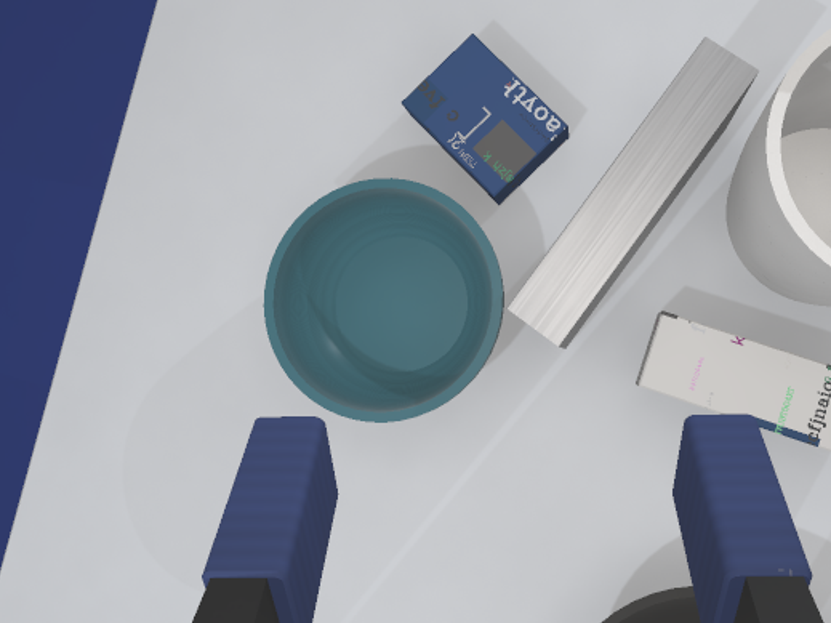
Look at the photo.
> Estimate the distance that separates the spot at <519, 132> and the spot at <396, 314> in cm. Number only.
10.6
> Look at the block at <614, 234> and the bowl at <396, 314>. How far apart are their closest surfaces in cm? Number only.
0.6
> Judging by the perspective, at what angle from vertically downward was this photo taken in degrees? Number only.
13
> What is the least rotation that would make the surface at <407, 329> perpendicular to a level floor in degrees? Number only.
90
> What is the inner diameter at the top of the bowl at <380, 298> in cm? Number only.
9.9
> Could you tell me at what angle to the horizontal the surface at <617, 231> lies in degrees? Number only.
0
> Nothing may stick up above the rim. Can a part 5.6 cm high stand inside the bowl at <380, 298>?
No
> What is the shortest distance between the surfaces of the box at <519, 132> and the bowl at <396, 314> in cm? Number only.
1.6
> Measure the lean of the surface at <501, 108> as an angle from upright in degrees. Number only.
90
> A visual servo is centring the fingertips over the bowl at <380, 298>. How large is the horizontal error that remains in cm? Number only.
8.9
